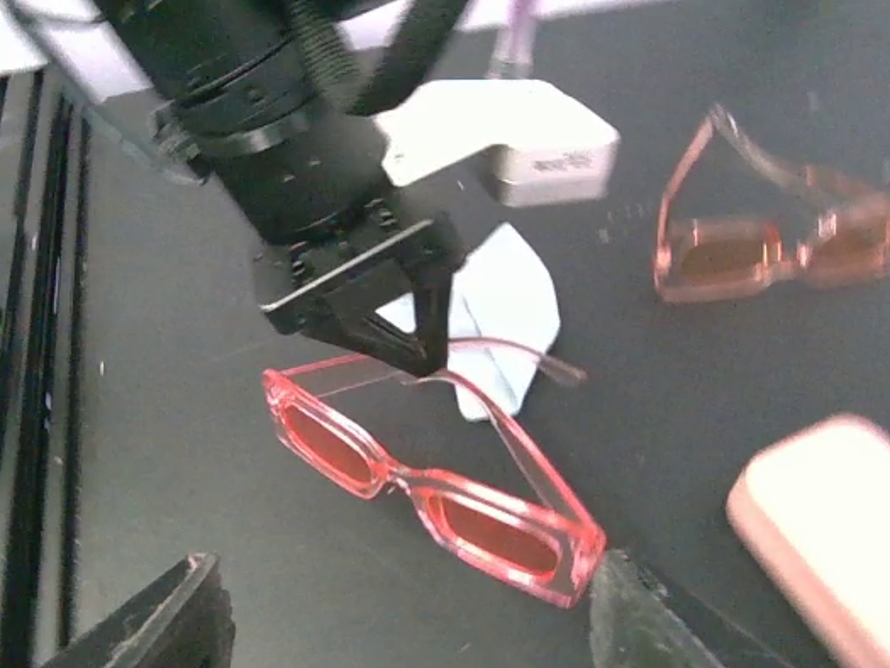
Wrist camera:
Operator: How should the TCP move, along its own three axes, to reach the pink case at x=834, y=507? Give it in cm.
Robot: 17.3 centimeters to the right, 9.9 centimeters down, 14.4 centimeters forward
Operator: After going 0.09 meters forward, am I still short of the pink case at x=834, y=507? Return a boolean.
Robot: true
